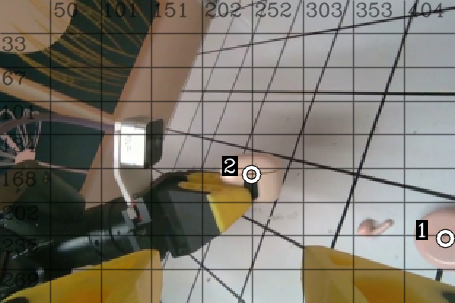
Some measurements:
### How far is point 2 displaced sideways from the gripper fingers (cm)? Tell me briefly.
Best guess: 2.1 cm to the right.

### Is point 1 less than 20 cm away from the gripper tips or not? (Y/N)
N

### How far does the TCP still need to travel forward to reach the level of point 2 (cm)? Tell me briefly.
Something like 15.5 cm.

